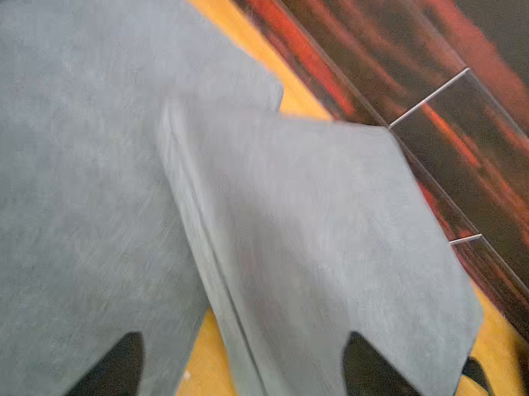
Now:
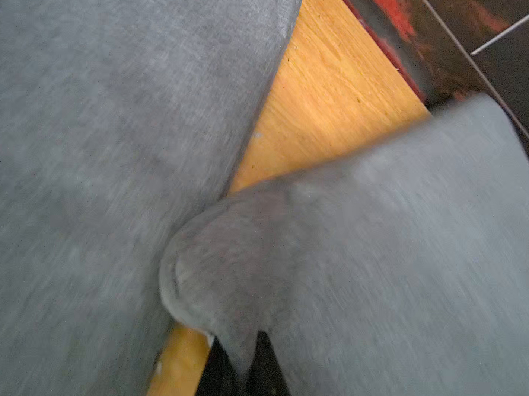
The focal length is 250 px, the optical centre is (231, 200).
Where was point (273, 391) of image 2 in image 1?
on the gripper
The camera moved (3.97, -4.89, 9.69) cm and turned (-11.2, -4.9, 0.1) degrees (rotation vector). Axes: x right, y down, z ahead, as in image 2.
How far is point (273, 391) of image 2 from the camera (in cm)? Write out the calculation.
Same point in image 1: it moves with the camera, so can't triangulate
Depth ≈ 6.5 cm
